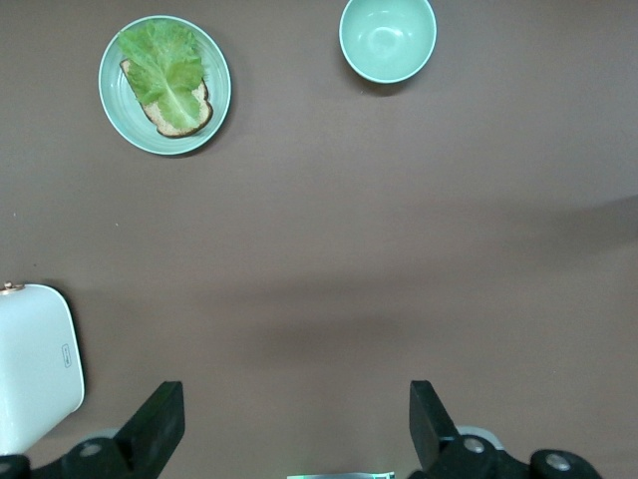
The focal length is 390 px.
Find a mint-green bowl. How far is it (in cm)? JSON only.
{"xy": [386, 35], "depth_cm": 57.1}
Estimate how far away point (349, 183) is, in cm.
61.5
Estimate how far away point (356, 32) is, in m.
0.56
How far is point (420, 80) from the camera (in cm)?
59.0
